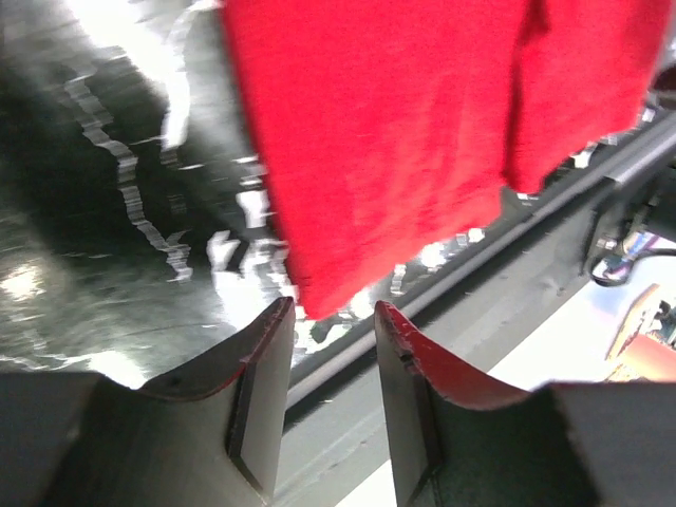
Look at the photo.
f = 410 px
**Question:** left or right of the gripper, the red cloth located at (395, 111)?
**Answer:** right

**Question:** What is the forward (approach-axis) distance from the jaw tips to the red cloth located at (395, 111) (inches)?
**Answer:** approx. 2.1 in

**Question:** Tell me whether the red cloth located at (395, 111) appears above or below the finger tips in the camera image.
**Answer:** above

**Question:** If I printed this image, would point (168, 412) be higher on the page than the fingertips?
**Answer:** no

